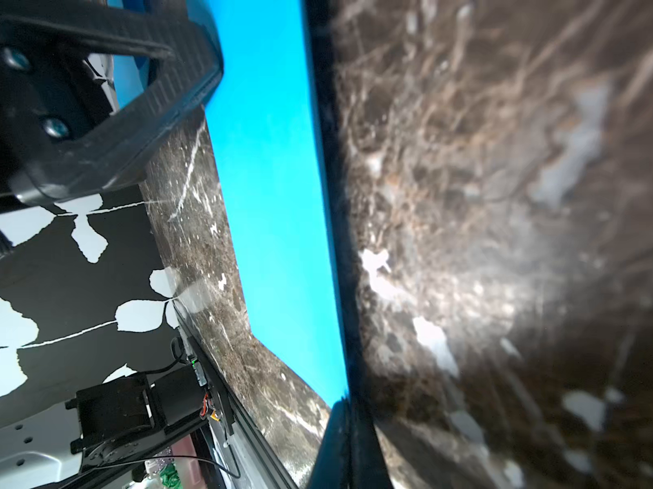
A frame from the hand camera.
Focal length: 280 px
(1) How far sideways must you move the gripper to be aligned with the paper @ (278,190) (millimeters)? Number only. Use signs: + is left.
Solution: 24
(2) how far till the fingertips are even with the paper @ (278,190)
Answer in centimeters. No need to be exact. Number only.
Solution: 3
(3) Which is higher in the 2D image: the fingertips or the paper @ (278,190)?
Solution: the paper @ (278,190)
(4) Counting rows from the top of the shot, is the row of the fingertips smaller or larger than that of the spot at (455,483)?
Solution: smaller
